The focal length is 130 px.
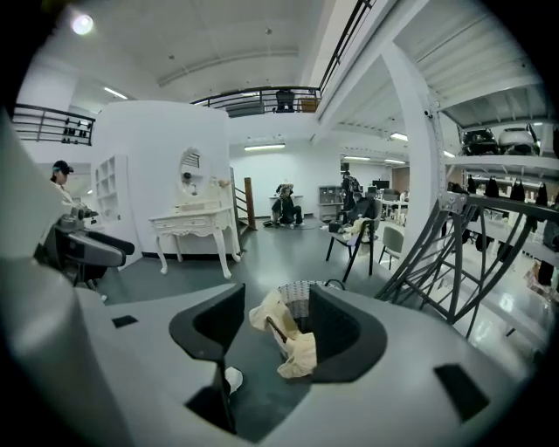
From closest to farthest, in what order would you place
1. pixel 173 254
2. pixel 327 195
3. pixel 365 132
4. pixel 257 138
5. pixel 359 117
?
pixel 173 254 → pixel 359 117 → pixel 365 132 → pixel 257 138 → pixel 327 195

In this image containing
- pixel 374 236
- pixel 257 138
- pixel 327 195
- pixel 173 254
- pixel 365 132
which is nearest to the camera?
pixel 374 236

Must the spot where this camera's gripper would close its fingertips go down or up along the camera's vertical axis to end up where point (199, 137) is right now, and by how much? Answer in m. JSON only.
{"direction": "up", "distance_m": 1.133}

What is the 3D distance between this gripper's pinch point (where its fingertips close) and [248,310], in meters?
1.08

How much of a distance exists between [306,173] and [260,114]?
7.115 ft

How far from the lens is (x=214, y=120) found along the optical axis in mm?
1362

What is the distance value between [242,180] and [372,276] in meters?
4.10

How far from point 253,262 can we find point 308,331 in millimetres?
1121

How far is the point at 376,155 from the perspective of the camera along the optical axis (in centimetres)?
423.7

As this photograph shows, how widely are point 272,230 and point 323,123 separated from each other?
2.73 meters

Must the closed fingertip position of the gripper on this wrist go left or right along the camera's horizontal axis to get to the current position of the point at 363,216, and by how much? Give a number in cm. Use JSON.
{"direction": "right", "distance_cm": 85.6}

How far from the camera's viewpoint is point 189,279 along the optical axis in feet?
4.18

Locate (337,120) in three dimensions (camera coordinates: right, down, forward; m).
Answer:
(1.167, -2.059, 2.173)

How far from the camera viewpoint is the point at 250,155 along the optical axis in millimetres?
3940

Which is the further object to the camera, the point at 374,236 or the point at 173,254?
the point at 173,254

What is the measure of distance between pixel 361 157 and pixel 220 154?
16.464 feet

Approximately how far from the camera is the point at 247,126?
2791 mm

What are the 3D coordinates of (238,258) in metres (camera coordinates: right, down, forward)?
(-0.555, 0.508, 1.696)

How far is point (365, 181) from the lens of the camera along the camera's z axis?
4883 millimetres

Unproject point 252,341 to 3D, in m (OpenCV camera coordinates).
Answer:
(-0.175, 0.774, 0.662)

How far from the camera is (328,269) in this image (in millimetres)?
1427

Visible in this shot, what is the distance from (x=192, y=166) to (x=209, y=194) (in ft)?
1.51

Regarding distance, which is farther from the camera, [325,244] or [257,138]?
[257,138]

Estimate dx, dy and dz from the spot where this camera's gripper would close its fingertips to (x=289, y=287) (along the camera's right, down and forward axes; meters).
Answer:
(0.061, 0.329, 0.602)

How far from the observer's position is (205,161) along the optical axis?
1.45m

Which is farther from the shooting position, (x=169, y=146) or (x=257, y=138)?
(x=257, y=138)

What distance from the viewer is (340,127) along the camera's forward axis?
2.71 m
